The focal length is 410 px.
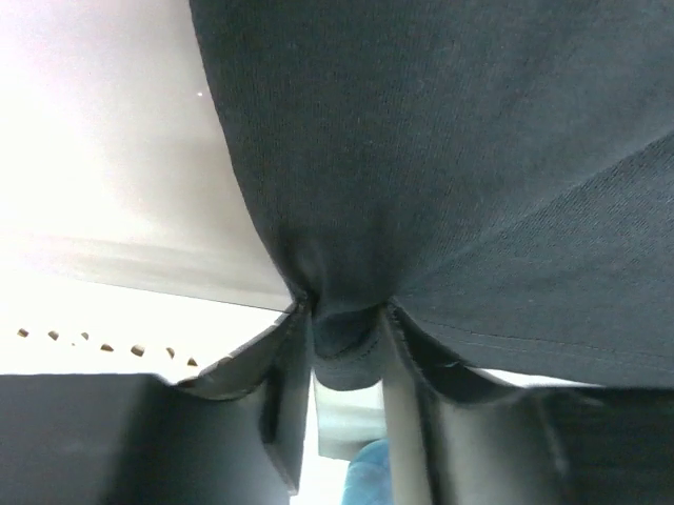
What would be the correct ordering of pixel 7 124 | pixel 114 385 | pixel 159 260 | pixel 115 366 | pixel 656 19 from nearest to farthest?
pixel 114 385, pixel 656 19, pixel 7 124, pixel 159 260, pixel 115 366

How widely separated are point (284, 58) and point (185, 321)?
5.48 inches

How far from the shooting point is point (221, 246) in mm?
139

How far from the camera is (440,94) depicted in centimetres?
8.8

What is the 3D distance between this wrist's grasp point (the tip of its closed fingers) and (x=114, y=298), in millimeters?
106

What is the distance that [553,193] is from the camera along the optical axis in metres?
0.10

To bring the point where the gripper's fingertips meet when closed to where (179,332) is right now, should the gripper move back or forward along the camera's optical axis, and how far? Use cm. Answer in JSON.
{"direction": "forward", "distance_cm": 5.0}

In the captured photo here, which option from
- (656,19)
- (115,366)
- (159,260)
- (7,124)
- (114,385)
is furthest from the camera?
(115,366)

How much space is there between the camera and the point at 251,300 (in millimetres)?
165

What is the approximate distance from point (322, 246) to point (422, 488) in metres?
0.07

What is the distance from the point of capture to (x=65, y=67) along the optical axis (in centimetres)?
9.2

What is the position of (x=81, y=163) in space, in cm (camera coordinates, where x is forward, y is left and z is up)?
(11.7, 7.5, 2.6)

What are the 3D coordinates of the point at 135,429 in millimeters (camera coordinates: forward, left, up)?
(32, 16, -14)

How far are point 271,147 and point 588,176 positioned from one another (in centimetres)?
7.7

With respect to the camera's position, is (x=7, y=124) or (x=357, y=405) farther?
(x=357, y=405)

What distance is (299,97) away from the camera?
0.09 metres

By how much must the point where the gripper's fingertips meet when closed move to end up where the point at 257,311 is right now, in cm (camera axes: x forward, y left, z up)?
(2.0, 3.6, -0.5)

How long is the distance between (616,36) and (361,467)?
290mm

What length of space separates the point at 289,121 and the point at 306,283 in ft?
0.19

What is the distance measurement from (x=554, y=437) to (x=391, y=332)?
0.07 m

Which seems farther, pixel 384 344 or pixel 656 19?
pixel 384 344

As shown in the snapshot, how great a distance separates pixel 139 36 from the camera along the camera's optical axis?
0.275 feet

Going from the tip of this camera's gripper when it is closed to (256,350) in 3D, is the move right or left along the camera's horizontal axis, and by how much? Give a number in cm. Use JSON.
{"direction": "left", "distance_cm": 2.0}

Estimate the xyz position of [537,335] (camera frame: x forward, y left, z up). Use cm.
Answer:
(15.2, -7.2, -3.0)

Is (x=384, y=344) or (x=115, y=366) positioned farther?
(x=115, y=366)

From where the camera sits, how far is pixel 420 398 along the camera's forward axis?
61mm

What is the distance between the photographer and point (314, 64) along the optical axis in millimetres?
86
